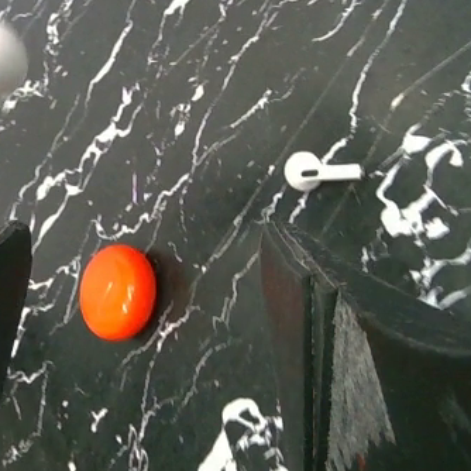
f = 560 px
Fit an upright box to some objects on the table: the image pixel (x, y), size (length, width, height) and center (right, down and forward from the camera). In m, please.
- red ball: [117, 292]; [0.047, 0.039, 0.023]; [-0.058, 0.030, 0.292] m

